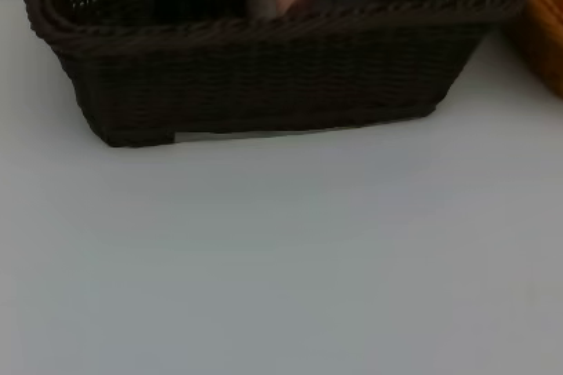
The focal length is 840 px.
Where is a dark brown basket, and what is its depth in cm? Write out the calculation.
Location: (376, 62)
Edges: (40, 37), (482, 37)
Size in the image = 482 - 40 = 442 px
Physical size ≈ 26.1 cm
Distance = focal length × physical size / size in the image = 840 × 26.1 / 442 = 49.6 cm
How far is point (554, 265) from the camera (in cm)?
49.3
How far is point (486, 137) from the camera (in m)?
0.56
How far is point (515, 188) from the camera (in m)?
0.53
